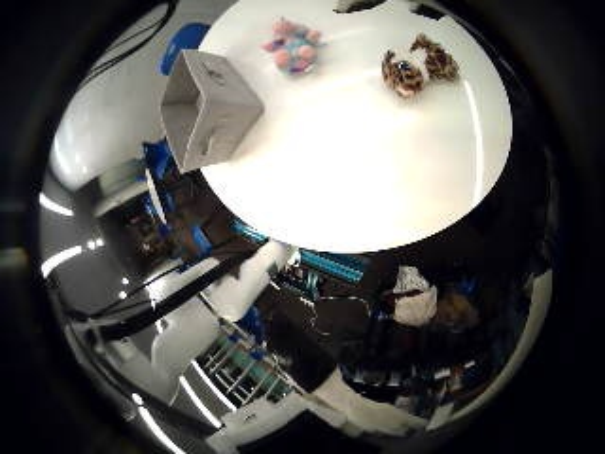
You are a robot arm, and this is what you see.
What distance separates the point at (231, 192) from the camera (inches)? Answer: around 18.8 inches
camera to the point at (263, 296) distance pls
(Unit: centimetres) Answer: around 258.8 centimetres
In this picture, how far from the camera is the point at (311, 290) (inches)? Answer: around 27.9 inches
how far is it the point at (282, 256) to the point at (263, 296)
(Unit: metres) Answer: around 2.593 metres
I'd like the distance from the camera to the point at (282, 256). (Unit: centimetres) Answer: around 45.2 centimetres
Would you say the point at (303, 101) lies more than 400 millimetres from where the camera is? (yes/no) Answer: no
